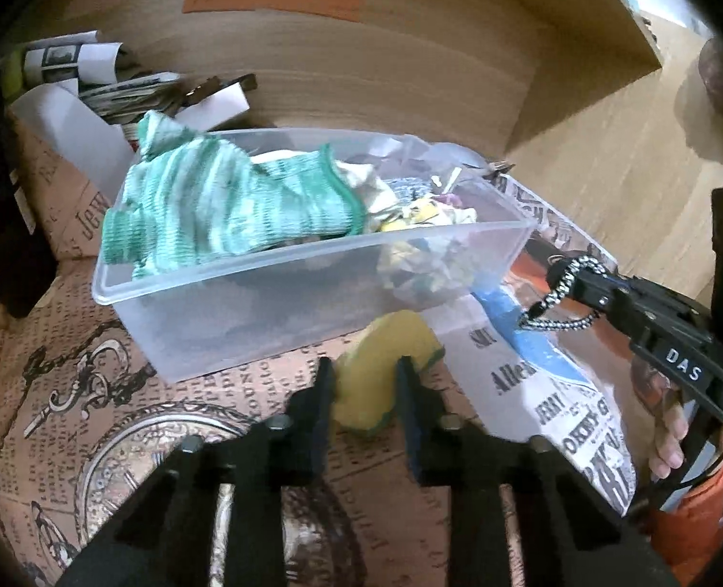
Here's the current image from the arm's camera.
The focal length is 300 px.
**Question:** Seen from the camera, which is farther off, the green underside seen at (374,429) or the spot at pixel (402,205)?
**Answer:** the spot at pixel (402,205)

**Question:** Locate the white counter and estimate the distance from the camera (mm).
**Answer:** no white counter in this image

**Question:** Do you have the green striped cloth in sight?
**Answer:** yes

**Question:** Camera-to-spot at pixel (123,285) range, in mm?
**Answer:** 74 mm

